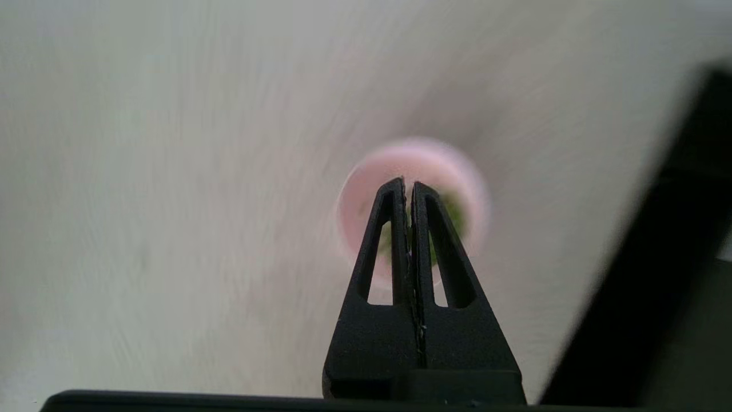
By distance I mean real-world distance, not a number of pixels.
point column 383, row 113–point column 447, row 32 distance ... 10.4 cm
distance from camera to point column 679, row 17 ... 37.1 cm
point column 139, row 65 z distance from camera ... 35.4 cm
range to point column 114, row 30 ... 35.6 cm
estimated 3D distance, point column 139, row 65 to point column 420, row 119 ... 27.4 cm
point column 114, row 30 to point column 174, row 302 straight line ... 26.8 cm
